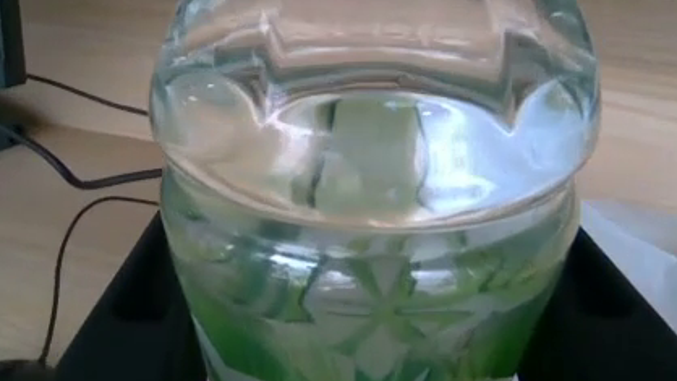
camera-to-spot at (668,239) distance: 8.2 inches
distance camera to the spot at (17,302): 10.9 inches
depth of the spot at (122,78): 16.6 inches
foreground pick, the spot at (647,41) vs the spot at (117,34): the spot at (647,41)
